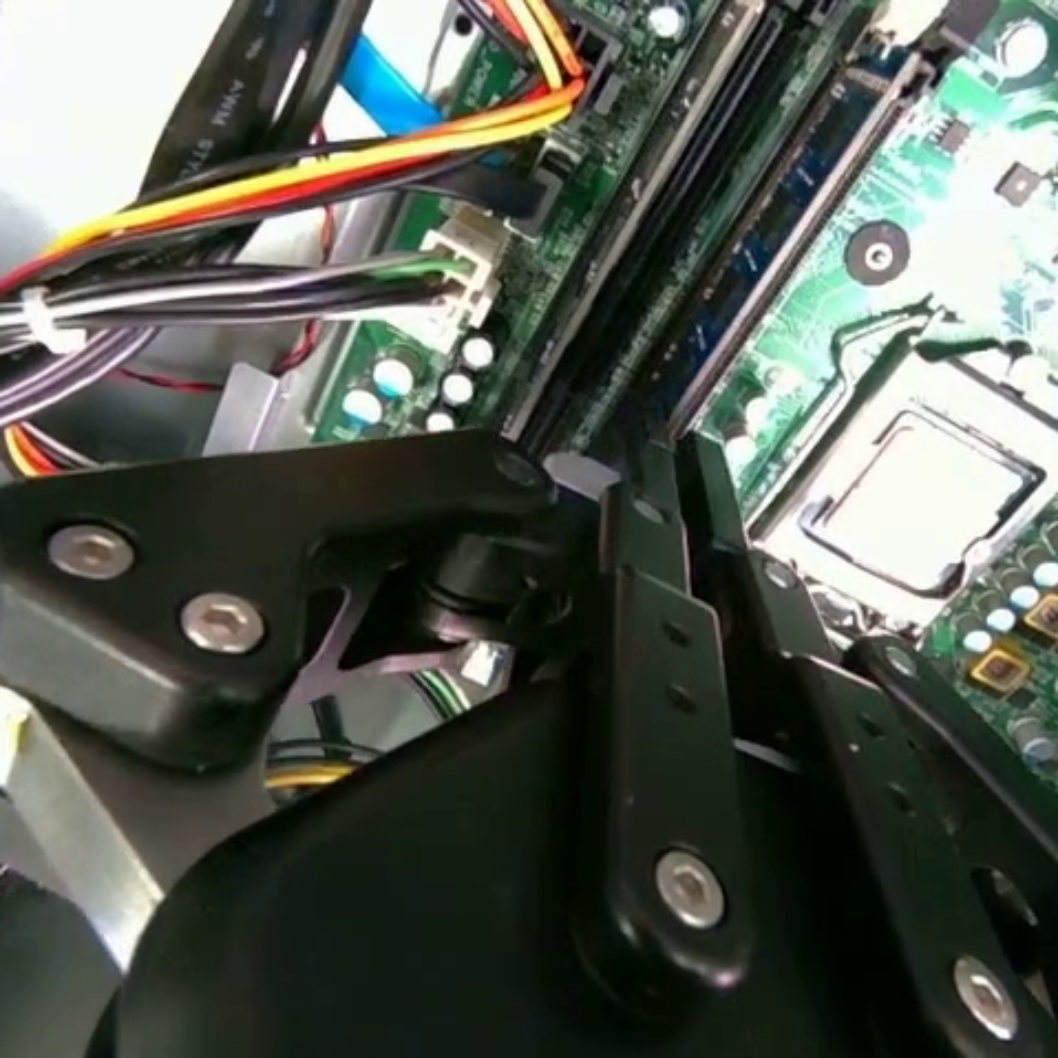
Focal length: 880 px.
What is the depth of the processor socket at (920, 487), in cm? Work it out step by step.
True span ~ 5.5 cm
Edges: (842, 592), (998, 384)
Apparent span = sqrt((998 - 842)**2 + (592 - 384)**2) = 260 px
Depth = focal length * true span / apparent span = 880 * 5.5 / 260 = 18.6 cm
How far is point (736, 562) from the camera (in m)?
0.125
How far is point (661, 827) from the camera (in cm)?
6.8
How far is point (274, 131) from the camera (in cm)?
11.3
